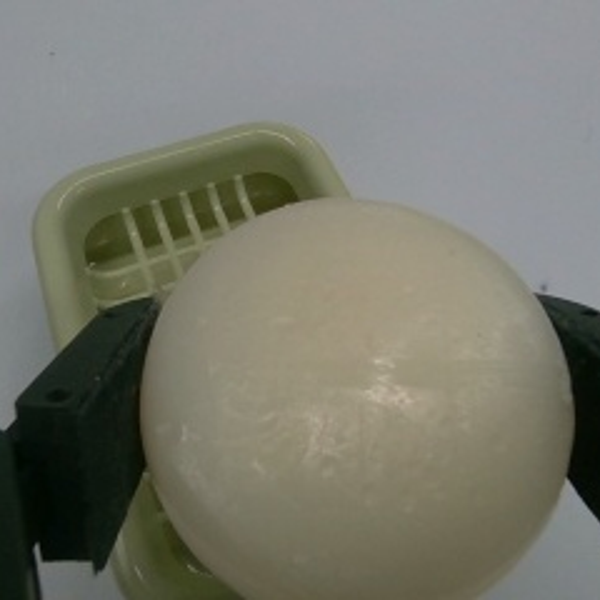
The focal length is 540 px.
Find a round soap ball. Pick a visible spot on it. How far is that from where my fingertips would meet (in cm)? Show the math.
Where the fingertips would meet: pixel (334, 336), depth ≈ 11.4 cm
Round soap ball: pixel (358, 416), depth ≈ 6.8 cm
Forward = object depth − fingertip depth = 6.8 − 11.4 = -4.6 cm
Right of the fingertips ≈ -0.1 cm
Down from the fingertips ≈ 0.7 cm
Total distance = √(forward² + right² + down²) = √((-4.6)² + (-0.1)² + 0.7²) = 4.7 cm
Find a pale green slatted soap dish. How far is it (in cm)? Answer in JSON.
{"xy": [131, 218], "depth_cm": 16.1}
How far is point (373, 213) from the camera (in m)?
0.09
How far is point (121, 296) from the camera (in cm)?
15.3
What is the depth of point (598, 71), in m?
0.22
